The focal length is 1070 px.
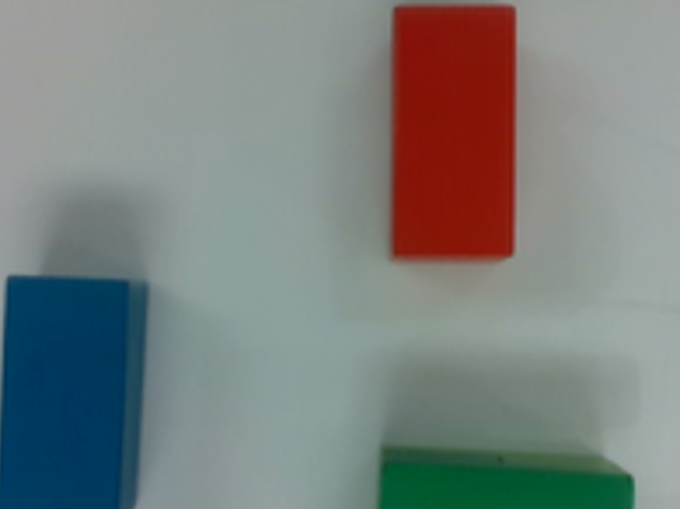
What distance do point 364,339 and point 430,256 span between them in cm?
3.8

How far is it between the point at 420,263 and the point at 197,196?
59mm

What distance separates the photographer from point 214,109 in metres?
0.275

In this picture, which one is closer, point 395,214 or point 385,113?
point 395,214

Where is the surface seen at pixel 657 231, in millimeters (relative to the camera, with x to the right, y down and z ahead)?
(81, -6, 270)

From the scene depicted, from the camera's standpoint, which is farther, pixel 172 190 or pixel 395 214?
pixel 172 190

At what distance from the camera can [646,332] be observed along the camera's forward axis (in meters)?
0.269

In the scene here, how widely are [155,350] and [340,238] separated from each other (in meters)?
0.055

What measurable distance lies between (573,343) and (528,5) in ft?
0.285

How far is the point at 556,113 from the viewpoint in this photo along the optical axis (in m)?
0.272

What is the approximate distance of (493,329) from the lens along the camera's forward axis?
271 mm

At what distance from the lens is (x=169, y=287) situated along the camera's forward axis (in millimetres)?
273

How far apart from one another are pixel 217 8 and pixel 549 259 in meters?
0.106

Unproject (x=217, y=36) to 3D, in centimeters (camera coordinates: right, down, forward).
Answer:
(-3.1, -5.5, 27.6)

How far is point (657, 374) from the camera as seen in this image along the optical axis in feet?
0.882

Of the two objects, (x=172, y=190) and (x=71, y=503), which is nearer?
(x=71, y=503)

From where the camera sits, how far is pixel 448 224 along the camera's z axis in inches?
9.58

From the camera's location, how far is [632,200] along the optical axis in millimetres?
271

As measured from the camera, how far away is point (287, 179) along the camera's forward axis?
0.274 m

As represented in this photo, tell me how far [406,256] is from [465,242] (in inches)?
0.55

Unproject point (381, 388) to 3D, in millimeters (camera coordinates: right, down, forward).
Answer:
(11, 34, 271)
